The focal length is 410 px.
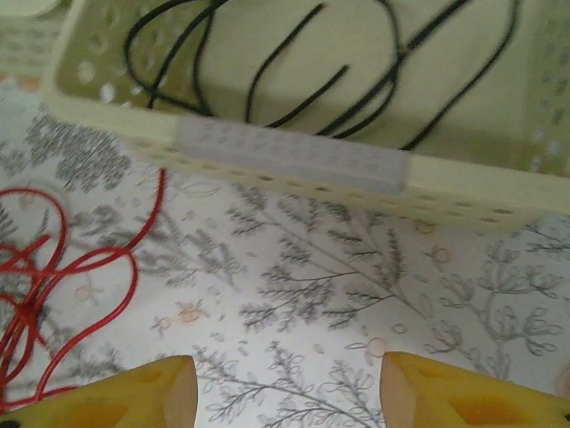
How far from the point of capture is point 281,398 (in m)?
0.19

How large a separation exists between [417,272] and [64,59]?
0.596 feet

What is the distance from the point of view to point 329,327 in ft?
0.65

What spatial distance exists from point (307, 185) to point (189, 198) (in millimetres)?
73

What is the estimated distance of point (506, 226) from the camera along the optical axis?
18.1 cm

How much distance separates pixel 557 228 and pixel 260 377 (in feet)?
0.53

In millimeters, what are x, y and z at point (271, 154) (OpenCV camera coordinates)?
(-4, -19, 135)

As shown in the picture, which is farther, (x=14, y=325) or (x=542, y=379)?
(x=14, y=325)

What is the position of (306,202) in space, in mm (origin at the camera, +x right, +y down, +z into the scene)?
(11, -6, 218)

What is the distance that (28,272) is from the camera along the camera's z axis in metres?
0.22

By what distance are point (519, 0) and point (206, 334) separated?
248mm

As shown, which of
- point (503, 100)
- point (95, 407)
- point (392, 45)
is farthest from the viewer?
point (392, 45)

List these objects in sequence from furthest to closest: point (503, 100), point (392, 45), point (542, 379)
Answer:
point (392, 45) → point (503, 100) → point (542, 379)

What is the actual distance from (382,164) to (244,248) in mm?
108

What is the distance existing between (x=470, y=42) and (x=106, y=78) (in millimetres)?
191

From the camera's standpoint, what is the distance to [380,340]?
0.19 m

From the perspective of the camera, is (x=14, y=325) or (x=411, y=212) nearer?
(x=411, y=212)

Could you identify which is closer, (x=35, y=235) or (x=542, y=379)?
(x=542, y=379)

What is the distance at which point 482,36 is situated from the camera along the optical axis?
0.23 meters

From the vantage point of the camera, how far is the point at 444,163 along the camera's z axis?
0.12 metres

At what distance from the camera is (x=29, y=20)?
180mm

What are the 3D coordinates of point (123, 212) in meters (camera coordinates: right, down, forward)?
(-0.093, -0.001, 0.234)

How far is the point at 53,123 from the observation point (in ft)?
0.85
